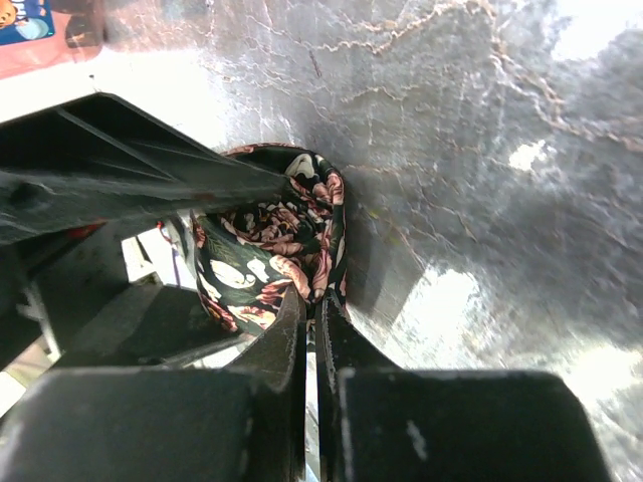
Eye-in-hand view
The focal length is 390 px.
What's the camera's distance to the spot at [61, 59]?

0.413 meters

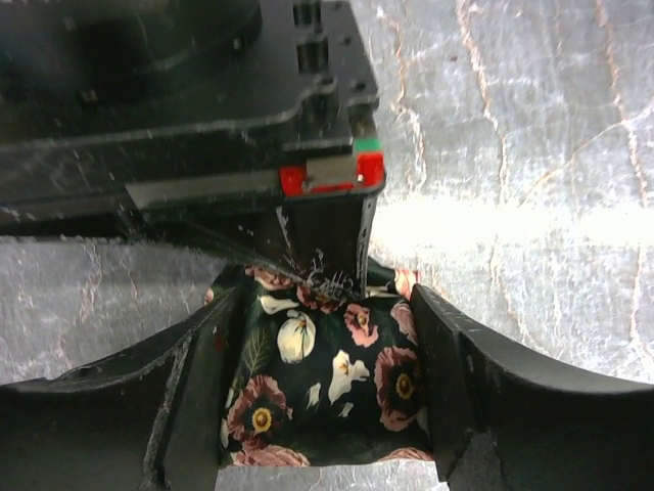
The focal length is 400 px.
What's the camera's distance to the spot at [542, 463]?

0.062 meters

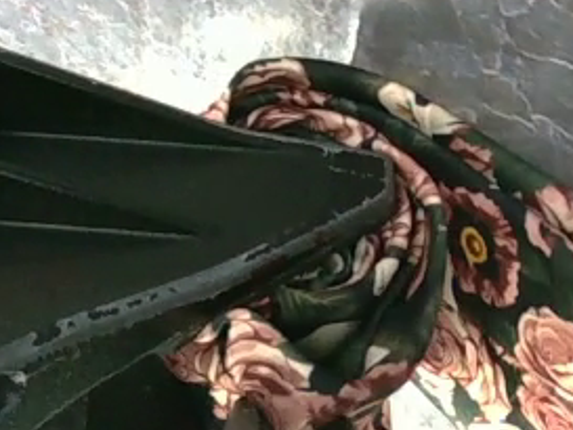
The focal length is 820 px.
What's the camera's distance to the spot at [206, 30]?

0.195 meters

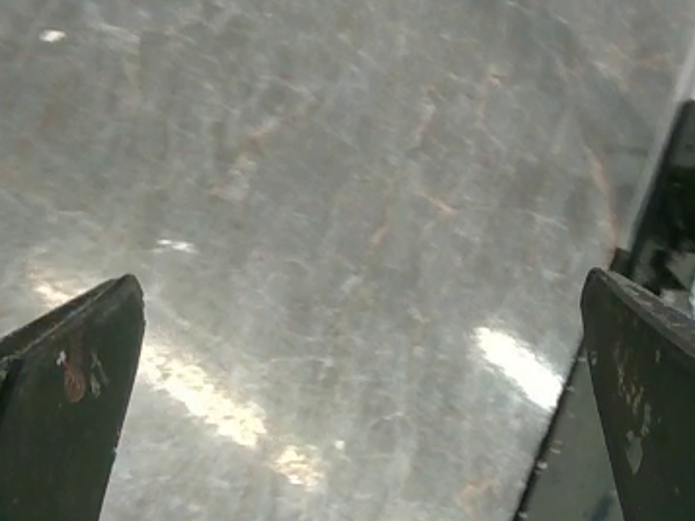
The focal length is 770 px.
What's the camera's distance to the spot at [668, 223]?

0.569 meters

